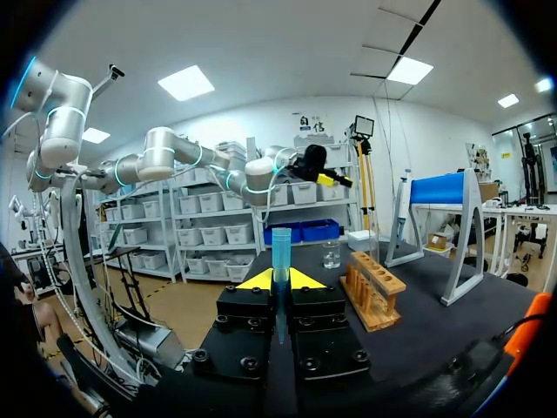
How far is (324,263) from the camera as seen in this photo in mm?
615

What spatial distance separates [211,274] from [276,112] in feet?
8.271

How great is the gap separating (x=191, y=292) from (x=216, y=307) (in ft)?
1.778

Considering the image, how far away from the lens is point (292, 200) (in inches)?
82.71

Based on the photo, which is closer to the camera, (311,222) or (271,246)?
(271,246)

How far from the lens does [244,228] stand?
2110mm

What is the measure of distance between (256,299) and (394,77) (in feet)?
9.901

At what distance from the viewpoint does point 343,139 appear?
2530 mm

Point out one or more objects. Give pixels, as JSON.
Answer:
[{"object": "rack", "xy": [374, 295]}, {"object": "beaker", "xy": [331, 254]}]

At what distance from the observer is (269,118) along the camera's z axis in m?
2.607

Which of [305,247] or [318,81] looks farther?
[318,81]

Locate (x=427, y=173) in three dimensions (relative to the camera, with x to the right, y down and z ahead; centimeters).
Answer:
(254.2, -51.6, 243.8)

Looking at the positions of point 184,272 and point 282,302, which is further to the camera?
point 184,272

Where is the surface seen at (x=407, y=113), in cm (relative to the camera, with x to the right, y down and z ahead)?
(227.0, -162.1, 245.5)

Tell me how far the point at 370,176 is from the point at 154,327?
2.577 m

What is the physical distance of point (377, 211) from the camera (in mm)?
2495

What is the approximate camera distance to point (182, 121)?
2.720 metres

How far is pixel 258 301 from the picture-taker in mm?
76
